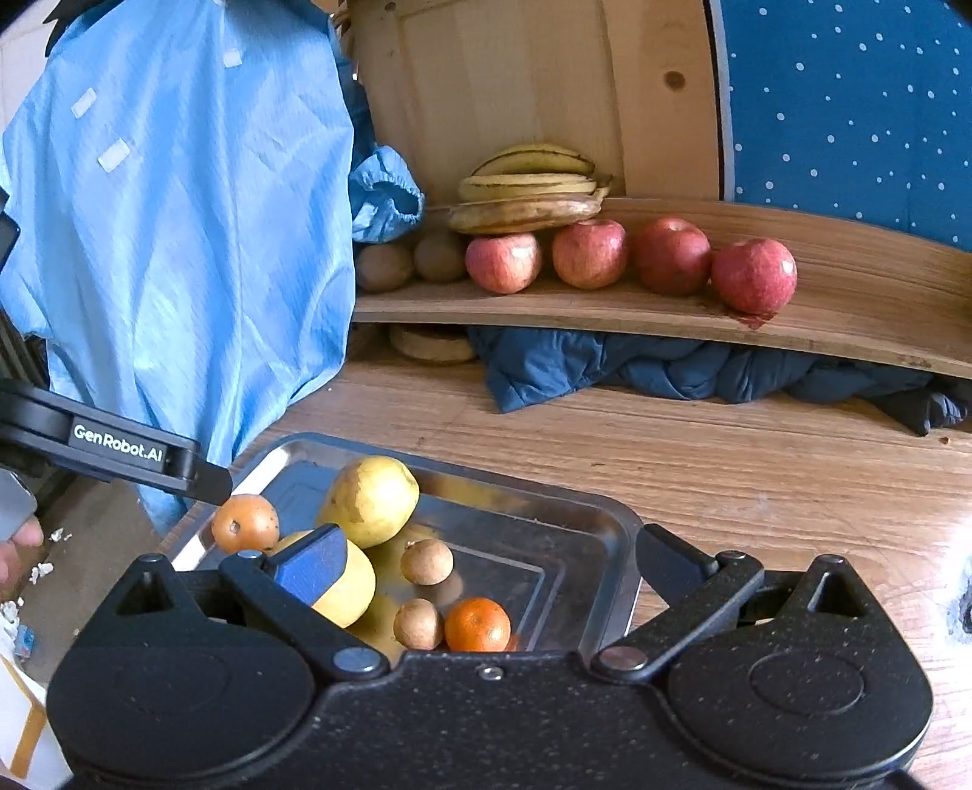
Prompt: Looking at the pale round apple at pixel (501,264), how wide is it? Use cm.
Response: 6.2 cm

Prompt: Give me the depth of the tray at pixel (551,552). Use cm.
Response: 24.7 cm

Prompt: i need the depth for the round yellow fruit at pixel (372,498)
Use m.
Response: 0.244 m

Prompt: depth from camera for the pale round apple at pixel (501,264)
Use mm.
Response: 348 mm

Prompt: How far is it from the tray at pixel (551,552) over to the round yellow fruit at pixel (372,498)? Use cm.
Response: 10.4 cm

